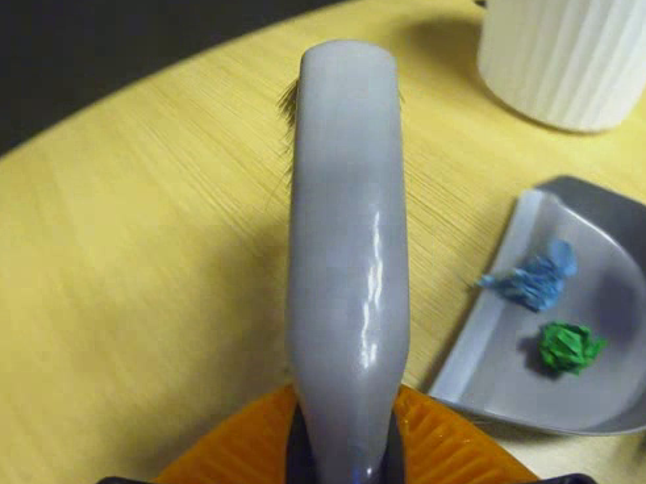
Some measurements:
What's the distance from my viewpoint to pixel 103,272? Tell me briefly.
The estimated depth of pixel 103,272 from the camera is 24.1 centimeters.
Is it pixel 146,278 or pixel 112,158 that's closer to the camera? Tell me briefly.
Looking at pixel 146,278 and pixel 112,158, the camera sits closer to pixel 146,278.
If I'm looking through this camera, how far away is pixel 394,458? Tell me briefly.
From the lens, pixel 394,458 is about 9.9 centimeters away.
